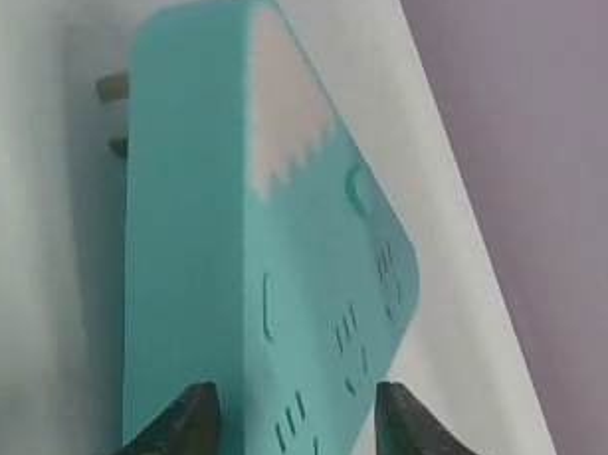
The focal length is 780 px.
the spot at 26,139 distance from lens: 16.7 cm
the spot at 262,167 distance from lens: 17.5 cm
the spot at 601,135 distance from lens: 47.9 cm
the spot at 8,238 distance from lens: 15.4 cm
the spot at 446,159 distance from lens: 43.1 cm
